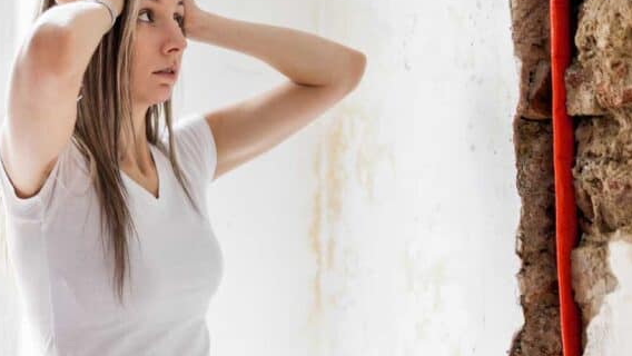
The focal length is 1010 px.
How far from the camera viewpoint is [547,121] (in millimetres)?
1384

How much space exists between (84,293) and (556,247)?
2.05 ft

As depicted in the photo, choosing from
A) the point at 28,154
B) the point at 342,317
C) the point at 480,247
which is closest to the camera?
the point at 28,154

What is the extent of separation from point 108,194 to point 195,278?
0.18 meters

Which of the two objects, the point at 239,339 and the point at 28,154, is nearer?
the point at 28,154

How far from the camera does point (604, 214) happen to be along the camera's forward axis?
126cm

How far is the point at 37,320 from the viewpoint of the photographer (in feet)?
4.44

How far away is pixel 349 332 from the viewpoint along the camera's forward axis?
1.89 meters

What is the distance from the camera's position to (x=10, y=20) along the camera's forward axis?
209cm

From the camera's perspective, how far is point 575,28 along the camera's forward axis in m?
1.30

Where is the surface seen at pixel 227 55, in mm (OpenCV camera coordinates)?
(-174, -242, 1980)

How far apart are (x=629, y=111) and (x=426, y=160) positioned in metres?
0.46

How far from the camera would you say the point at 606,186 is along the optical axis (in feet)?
4.09

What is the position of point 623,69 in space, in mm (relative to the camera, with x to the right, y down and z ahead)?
(355, -125, 1203)

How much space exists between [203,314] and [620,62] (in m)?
0.67

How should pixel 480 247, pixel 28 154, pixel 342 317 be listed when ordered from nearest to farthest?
pixel 28 154, pixel 480 247, pixel 342 317

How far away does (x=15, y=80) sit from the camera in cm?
123

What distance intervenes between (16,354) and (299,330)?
1.95 feet

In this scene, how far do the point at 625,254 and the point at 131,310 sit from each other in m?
0.63

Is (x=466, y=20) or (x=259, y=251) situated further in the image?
(x=259, y=251)

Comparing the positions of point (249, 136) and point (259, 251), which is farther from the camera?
point (259, 251)

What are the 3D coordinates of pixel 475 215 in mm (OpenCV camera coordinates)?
(233, 55, 1496)

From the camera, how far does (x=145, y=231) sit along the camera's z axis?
4.55 ft
